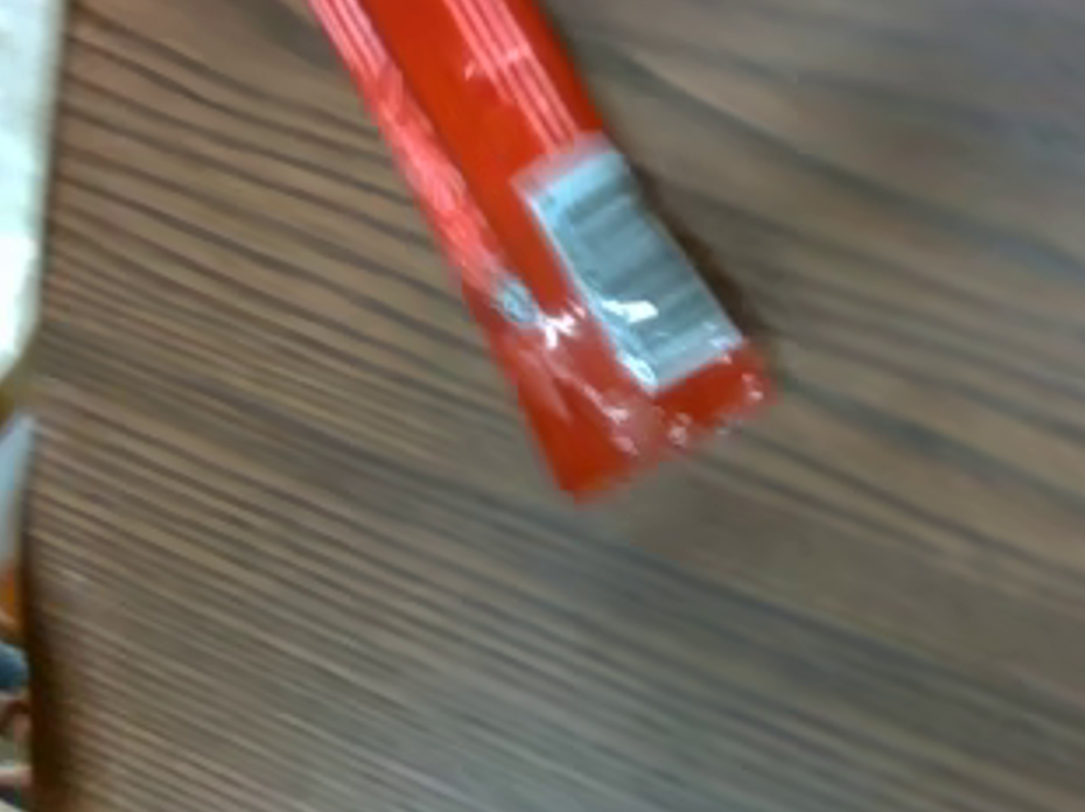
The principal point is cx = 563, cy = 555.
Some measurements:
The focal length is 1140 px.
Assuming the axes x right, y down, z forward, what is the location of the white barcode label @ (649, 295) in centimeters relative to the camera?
1.3, -3.9, 17.0
